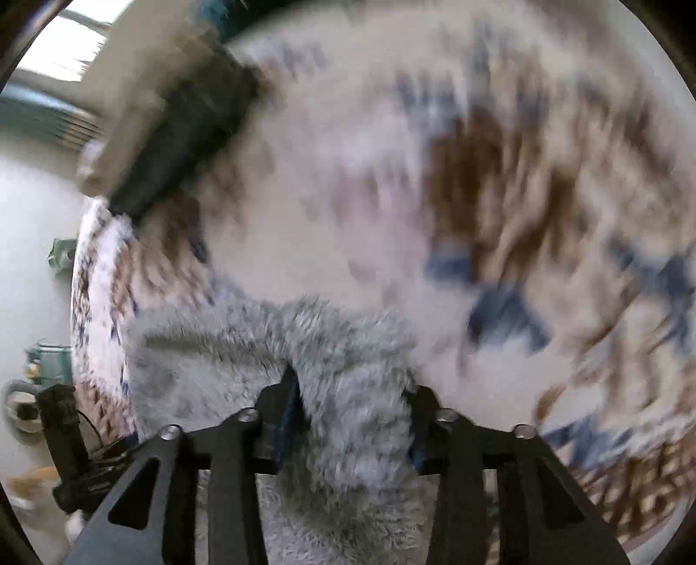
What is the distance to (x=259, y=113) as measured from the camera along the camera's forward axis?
0.782 feet

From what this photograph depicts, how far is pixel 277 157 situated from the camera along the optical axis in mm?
216

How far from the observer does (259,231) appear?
21.3 cm

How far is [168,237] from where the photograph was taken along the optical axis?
0.274 metres

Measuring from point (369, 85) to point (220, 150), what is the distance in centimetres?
18.4

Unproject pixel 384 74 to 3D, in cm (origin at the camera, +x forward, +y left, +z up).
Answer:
(19.2, -3.2, 21.1)

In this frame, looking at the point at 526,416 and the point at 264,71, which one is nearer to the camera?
the point at 526,416

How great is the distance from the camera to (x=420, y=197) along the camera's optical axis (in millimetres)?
170

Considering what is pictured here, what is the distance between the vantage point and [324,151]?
200 mm

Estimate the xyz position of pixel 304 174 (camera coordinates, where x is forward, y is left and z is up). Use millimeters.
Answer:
(203, 39, 97)

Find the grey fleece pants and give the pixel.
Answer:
(348, 369)

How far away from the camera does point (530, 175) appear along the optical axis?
0.480 feet

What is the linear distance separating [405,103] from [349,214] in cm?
11.6

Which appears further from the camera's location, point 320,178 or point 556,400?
point 320,178

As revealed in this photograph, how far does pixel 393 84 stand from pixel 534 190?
15.6 centimetres

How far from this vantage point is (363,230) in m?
0.181

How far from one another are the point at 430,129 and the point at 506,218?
9.1 cm

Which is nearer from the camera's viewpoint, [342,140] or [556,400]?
[556,400]
